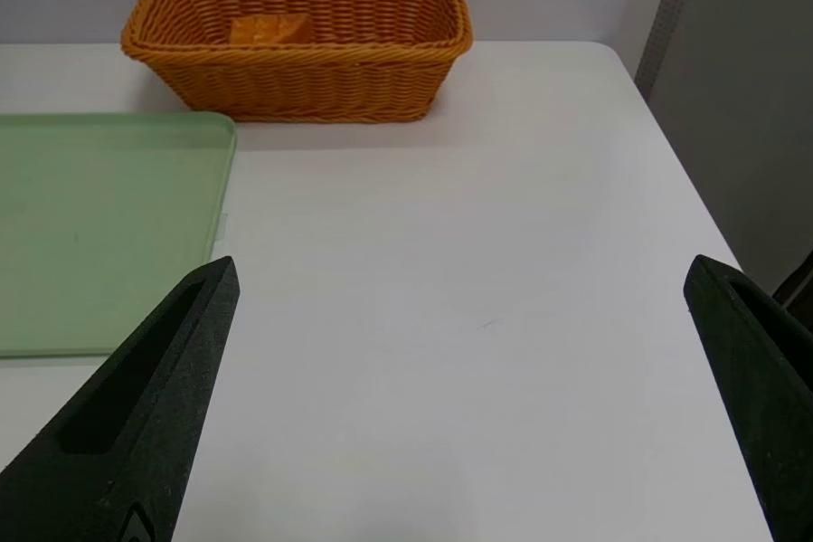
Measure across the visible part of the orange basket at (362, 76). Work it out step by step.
True size ≈ 27.9 cm
Opposite edges: (122, 46), (469, 46)
Size in the image = 469 - 122 = 347 px
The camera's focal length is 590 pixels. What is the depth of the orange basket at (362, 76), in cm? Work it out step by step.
Distance from the camera = focal length * true size / size in the image = 590 * 27.9 / 347 = 47.4 cm
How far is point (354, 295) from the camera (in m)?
0.42
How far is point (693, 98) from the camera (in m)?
0.88
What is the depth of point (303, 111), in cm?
54.1
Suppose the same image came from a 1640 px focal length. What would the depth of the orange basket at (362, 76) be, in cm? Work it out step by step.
Distance from the camera = focal length * true size / size in the image = 1640 * 27.9 / 347 = 131.9 cm
